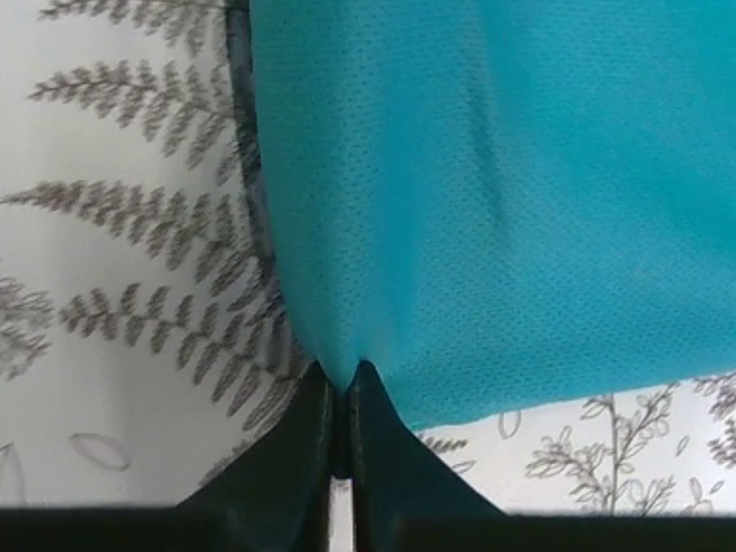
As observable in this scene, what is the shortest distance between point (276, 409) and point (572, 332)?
0.223ft

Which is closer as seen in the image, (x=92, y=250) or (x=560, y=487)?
(x=92, y=250)

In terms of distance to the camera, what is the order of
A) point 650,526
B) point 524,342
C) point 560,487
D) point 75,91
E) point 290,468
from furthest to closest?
point 560,487 → point 524,342 → point 75,91 → point 290,468 → point 650,526

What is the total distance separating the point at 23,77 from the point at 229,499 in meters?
0.077

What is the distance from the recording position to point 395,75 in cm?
13.2

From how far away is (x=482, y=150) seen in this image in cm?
14.8

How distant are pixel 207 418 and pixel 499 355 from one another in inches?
2.49

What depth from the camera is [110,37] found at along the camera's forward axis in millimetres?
121

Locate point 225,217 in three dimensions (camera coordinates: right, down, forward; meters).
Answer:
(-0.026, -0.011, 0.137)

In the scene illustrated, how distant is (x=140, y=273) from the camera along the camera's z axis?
0.440 ft

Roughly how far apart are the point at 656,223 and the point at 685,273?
0.016 m

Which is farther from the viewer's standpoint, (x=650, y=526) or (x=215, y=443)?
(x=215, y=443)

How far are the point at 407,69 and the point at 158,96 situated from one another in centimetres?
4.3

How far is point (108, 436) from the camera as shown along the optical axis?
0.462 feet

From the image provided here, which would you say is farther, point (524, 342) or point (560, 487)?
point (560, 487)

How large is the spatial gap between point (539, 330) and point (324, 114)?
0.233 feet

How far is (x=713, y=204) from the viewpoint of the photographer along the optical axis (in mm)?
175

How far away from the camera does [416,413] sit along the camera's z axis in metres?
0.162

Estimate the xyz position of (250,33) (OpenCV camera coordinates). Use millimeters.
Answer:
(-20, -42, 129)

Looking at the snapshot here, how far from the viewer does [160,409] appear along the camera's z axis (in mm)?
143

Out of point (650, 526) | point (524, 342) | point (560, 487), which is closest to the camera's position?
point (650, 526)

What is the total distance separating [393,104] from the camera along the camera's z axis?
13.4 cm

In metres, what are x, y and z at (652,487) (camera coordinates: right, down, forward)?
(0.078, 0.058, 0.207)
